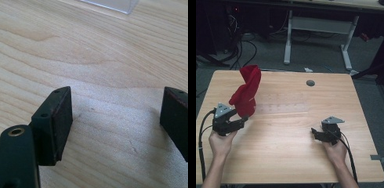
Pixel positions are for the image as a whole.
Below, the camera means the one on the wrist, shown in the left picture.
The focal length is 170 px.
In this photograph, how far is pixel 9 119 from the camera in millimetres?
111

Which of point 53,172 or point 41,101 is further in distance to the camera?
point 41,101

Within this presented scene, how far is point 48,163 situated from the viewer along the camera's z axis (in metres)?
0.070

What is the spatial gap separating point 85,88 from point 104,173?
0.056 m

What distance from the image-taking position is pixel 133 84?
0.394ft

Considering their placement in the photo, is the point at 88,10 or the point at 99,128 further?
the point at 88,10

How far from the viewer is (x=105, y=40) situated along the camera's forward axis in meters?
0.141

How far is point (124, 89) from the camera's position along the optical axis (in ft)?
0.388

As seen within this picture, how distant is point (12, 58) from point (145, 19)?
0.118 meters

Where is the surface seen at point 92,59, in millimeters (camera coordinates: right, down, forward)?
(-1, -27, 132)

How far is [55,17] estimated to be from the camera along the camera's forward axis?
0.157 metres

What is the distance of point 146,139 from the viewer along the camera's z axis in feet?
0.332

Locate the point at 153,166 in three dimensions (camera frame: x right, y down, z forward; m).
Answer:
(0.034, 0.041, 0.094)

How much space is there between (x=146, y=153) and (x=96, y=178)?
32 millimetres

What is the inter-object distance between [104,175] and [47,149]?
0.041 m

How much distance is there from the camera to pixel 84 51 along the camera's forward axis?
0.136m

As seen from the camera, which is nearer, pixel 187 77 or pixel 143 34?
pixel 187 77

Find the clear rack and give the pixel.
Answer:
(114, 5)
